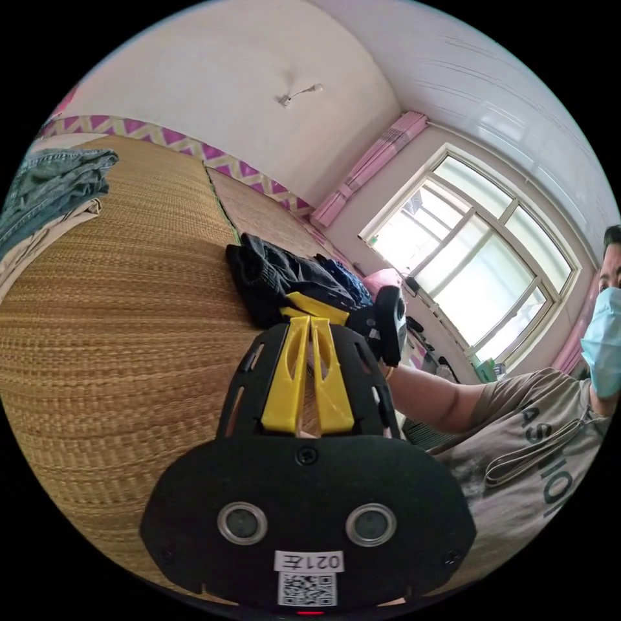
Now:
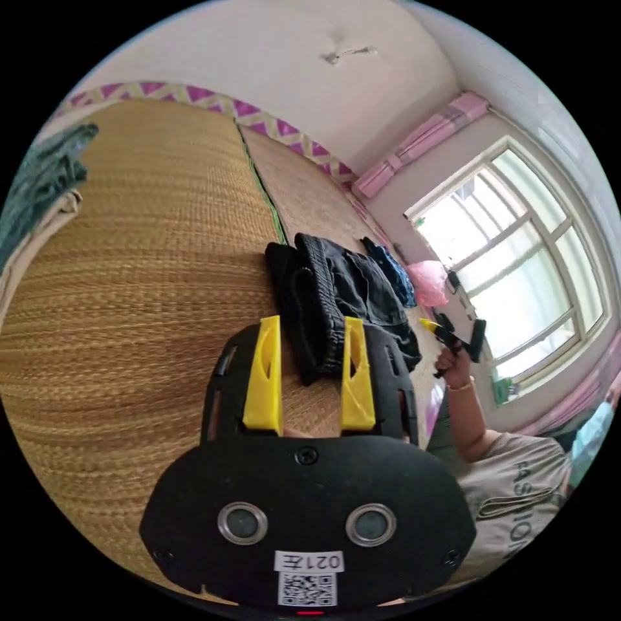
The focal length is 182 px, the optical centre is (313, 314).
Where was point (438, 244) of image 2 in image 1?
[393, 257]
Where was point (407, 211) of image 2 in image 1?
[361, 233]
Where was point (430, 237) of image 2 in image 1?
[384, 251]
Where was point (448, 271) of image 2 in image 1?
[405, 277]
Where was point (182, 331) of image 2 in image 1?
[169, 280]
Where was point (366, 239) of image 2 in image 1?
[319, 255]
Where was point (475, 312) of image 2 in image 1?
[440, 309]
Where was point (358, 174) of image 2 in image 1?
[315, 206]
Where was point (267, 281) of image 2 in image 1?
[227, 267]
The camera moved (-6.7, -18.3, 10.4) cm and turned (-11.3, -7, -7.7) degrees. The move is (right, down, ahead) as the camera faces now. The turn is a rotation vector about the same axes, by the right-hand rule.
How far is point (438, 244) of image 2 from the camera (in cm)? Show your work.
In image 1: (393, 257)
Lens distortion: too large to triangulate
Depth by eye ≈ 204.1 cm
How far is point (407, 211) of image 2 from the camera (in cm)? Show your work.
In image 1: (361, 233)
Lens distortion: too large to triangulate
Depth by eye ≈ 207.3 cm
